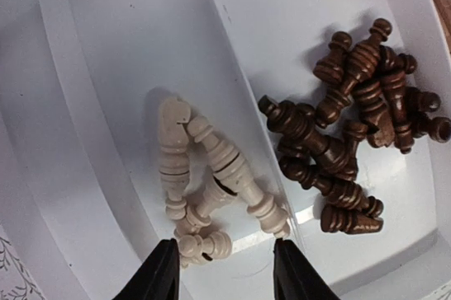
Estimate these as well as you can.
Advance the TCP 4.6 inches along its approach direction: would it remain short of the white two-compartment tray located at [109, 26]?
No.
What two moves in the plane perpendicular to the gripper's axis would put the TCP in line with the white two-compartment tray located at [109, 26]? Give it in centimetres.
Left by 6.6 centimetres; up by 6.7 centimetres.
